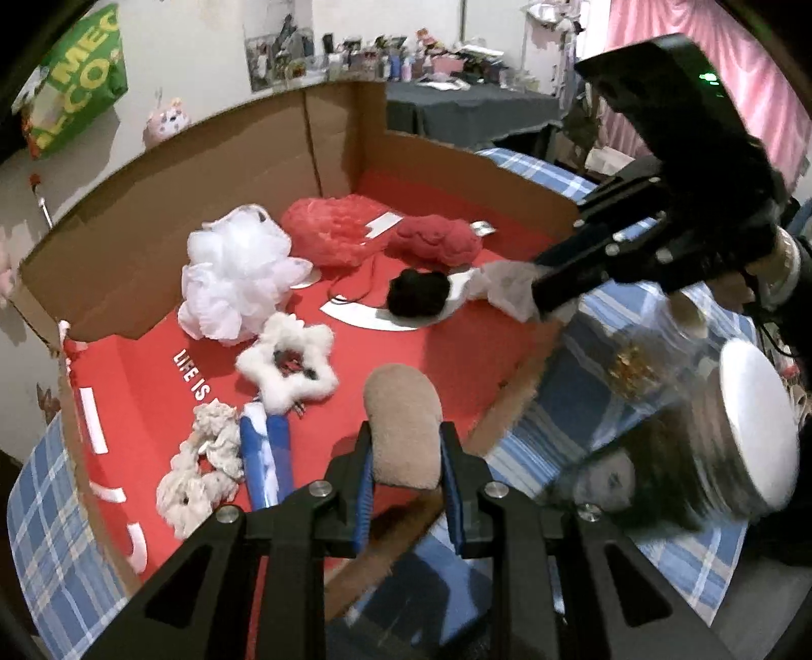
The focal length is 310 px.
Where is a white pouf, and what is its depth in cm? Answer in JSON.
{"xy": [234, 274], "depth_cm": 16.2}
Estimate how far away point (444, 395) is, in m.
0.180
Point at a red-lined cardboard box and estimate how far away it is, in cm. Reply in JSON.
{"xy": [457, 168], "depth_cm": 24.3}
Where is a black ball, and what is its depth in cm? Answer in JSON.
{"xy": [419, 292], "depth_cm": 19.6}
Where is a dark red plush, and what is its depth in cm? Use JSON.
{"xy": [437, 241], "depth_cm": 22.9}
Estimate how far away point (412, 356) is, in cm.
19.6
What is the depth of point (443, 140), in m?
0.696
